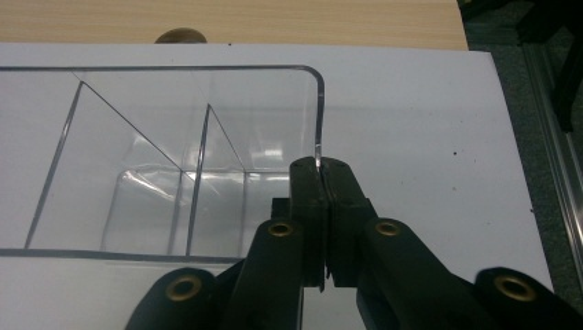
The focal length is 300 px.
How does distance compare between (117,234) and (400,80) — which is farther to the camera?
(400,80)

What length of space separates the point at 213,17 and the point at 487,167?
25.3 centimetres

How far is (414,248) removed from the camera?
65 mm

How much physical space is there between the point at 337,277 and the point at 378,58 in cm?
18.7

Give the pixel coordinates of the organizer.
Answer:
[205, 138]

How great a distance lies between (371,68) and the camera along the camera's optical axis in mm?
219

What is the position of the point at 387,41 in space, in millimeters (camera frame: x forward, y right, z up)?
(255, 82, 105)

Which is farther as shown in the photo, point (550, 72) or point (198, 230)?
point (550, 72)

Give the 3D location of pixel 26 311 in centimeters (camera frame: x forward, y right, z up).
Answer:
(16.8, -14.9, -8.3)

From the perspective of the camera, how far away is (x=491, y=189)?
0.184 metres

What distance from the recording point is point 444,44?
0.252 m

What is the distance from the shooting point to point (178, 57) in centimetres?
23.0

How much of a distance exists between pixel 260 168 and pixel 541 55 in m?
1.152

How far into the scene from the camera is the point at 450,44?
251 millimetres

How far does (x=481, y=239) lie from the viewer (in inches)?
6.84

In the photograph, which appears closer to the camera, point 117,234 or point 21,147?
point 117,234

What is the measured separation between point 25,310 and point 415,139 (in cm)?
25.5

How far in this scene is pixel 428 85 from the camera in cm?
21.2
